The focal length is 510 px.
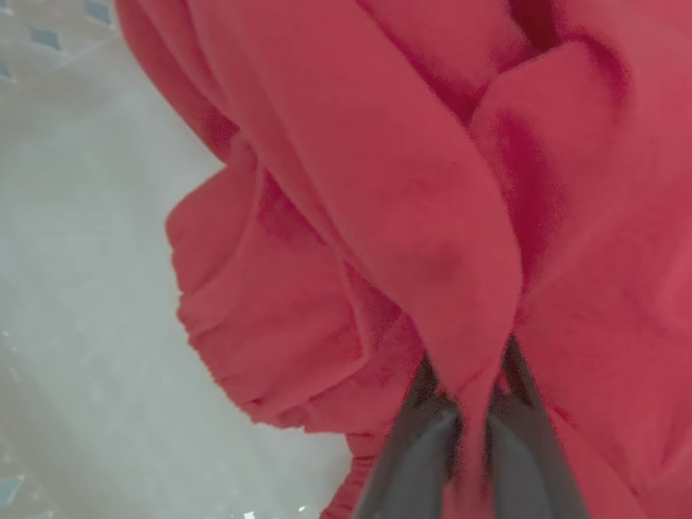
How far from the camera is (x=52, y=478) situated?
0.148m

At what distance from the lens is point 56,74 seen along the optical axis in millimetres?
153

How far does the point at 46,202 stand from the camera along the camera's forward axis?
15.8 centimetres

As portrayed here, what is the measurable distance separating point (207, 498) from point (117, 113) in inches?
4.63

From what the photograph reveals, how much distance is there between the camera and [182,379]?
0.546 ft

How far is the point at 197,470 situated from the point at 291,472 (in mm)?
29

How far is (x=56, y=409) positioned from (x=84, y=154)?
7.1 cm

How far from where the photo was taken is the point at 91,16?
0.149 metres

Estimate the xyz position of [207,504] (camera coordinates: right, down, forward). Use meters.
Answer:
(-0.044, 0.079, 0.165)

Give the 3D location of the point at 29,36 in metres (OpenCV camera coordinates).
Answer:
(-0.076, -0.054, 0.146)

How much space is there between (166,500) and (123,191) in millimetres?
94

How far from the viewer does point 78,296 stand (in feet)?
0.527

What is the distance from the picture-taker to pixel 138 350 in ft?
0.539

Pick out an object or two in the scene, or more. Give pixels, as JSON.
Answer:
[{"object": "clothing", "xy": [633, 218]}]

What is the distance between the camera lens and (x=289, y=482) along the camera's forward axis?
6.71 inches
